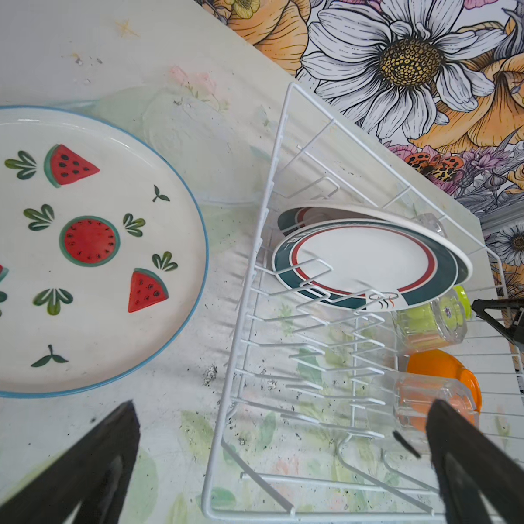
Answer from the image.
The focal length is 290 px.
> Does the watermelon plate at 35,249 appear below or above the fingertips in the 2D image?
The watermelon plate at 35,249 appears above the fingertips in the 2D image.
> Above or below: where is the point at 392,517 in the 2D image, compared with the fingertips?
In the 2D image, the point at 392,517 is below the fingertips.
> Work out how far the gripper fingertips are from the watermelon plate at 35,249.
I estimate 22.1 centimetres.
